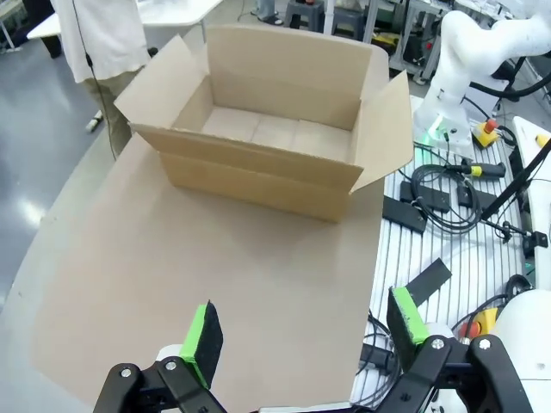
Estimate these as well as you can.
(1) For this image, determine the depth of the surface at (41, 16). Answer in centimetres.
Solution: About 225.3 centimetres from the camera.
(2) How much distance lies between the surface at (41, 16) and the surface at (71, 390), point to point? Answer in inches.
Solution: That's roughly 148.4 inches.
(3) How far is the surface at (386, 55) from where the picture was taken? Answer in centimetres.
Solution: The surface at (386, 55) sits about 89.7 centimetres away.
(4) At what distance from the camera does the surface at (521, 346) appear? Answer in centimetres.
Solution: Maybe 25.1 centimetres.
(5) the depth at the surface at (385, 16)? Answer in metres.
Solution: Somewhere near 2.244 metres.
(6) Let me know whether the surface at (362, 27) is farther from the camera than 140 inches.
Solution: no
